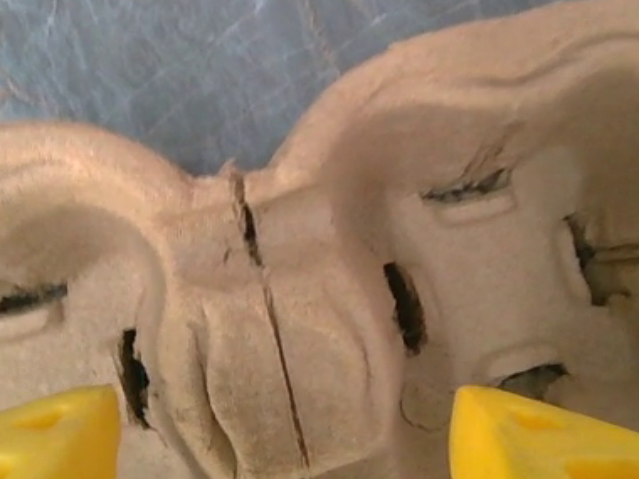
Operator: i need the depth for pixel (577,140)
1) 19.7in 2) 5.7in 3) 10.5in
Robot: 2
Operator: Pixel (157,145) or the cardboard cup carrier at (508,51): which one is farther away from the camera?
1) the cardboard cup carrier at (508,51) 2) pixel (157,145)
Robot: 2
Operator: Is pixel (34,36) less than 3.3in away from where the picture was taken?
1) No 2) Yes
Robot: 1
Operator: Which of the two, pixel (125,251) or pixel (305,79), is further from the camera?
1) pixel (125,251) 2) pixel (305,79)
Robot: 2
Operator: Give me the depth of pixel (301,278).
1) 4.5in 2) 3.2in
Robot: 1
Operator: Range to pixel (316,257)?
1) 4.5in 2) 2.2in 3) 1.1in 4) 9.2in
Robot: 1
Operator: Give the 3D distance separating the cardboard cup carrier at (508,51) and pixel (316,257).
1) 3.7in 2) 2.0in
Robot: 2
Operator: Measure the straight-line distance from pixel (577,140) to pixel (34,36).
1) 11.7in 2) 24.6in 3) 5.6in
Robot: 3
